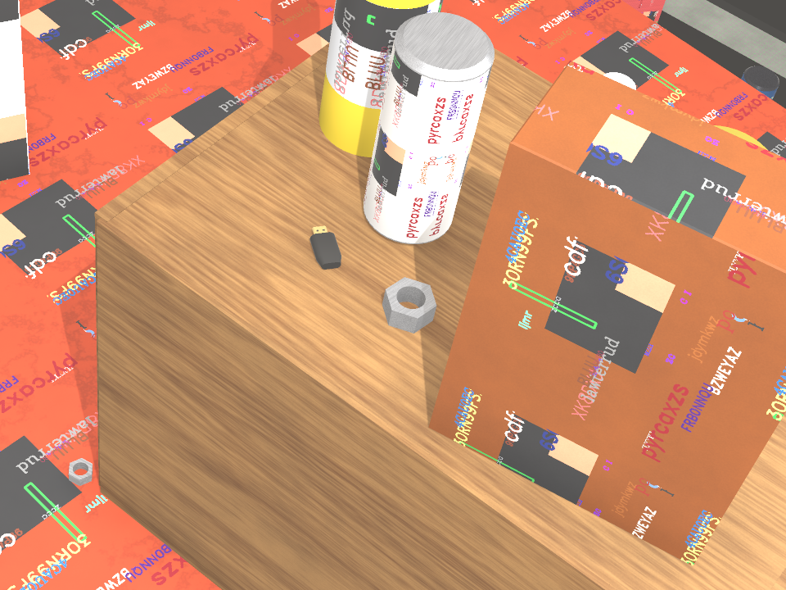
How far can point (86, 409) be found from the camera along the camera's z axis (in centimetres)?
108.9

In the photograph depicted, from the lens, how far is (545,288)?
25.94 inches

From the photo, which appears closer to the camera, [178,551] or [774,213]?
[774,213]

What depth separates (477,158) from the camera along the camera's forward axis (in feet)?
2.971

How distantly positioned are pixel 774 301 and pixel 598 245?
0.077 m

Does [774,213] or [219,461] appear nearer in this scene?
[774,213]

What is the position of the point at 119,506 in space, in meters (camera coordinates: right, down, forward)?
(-0.193, 0.149, 1.039)

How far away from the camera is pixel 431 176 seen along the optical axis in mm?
805

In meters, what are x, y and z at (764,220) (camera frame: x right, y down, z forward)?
(0.152, -0.030, 0.603)

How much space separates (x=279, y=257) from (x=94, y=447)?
0.312 metres

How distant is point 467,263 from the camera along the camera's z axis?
84.9 cm

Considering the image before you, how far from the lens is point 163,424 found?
3.025 feet

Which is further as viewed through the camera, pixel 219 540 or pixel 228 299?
pixel 219 540

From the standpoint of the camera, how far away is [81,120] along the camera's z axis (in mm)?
1278

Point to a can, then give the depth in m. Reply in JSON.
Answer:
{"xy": [426, 125], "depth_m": 0.775}

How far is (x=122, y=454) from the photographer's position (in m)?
0.986

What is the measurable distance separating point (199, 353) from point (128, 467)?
0.183m

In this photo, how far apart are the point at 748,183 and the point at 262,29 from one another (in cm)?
84.4
